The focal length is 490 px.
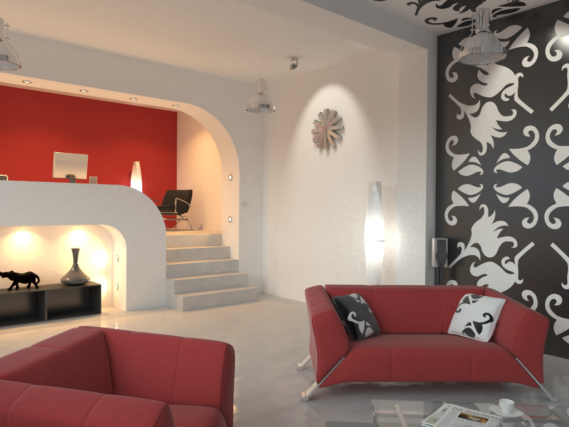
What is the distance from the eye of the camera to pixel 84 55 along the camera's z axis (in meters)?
6.40

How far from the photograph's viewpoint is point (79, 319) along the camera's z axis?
20.6 ft

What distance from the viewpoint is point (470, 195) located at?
5.54 meters

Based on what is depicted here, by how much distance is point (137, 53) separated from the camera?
6.62 meters

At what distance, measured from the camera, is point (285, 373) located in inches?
168

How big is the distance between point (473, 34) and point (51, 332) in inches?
229

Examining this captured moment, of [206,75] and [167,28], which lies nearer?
[167,28]

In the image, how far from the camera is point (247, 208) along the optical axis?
8157mm

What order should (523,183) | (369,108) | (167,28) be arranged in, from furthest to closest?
1. (369,108)
2. (167,28)
3. (523,183)

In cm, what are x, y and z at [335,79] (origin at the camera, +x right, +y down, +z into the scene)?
(73, -193, 711)

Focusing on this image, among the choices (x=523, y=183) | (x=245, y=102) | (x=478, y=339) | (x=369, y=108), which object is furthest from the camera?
(x=245, y=102)

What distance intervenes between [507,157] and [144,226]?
4.74 metres

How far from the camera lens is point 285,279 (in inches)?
312

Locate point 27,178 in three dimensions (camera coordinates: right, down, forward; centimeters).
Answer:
(-454, -61, 870)

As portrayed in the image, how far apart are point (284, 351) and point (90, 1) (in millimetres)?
4027

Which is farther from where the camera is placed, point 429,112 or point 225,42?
point 225,42

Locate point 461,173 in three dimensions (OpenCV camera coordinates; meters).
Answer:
(2.02, -0.46, 5.62)

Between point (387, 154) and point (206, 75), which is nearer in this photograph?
point (387, 154)

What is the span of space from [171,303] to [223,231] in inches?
68.7

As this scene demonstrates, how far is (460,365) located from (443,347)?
17 centimetres

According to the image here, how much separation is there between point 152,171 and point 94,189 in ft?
12.5

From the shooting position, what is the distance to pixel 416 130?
584 cm

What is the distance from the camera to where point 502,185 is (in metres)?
5.27
